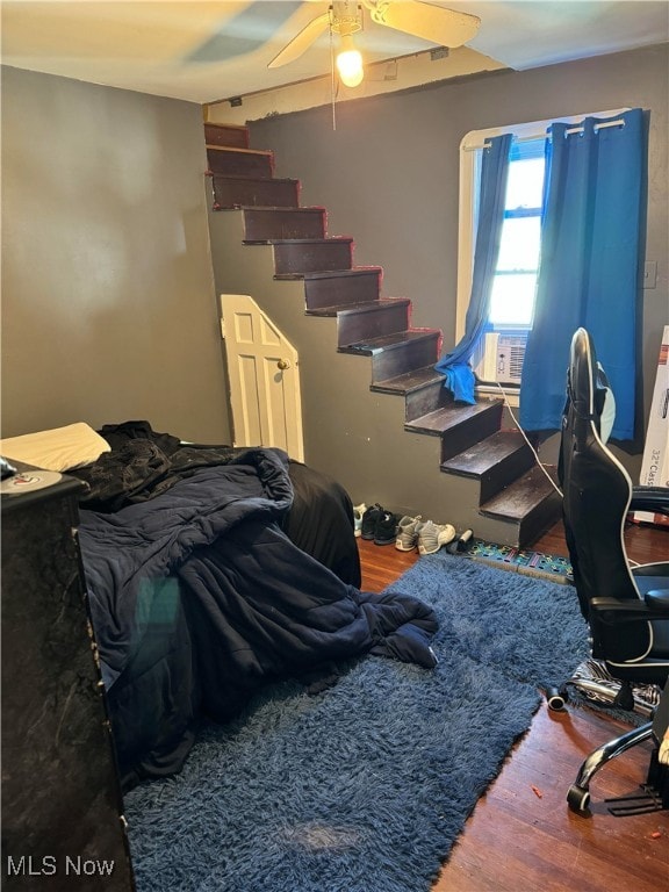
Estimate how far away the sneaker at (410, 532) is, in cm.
314.6
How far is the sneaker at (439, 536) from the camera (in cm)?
308.6
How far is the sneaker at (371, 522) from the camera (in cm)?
330.1
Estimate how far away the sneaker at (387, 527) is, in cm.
322.3
